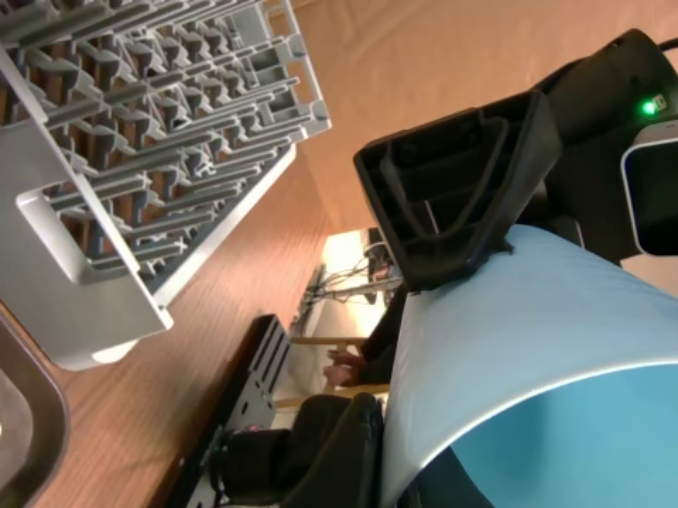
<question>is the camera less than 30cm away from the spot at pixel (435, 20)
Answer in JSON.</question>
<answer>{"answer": false}</answer>
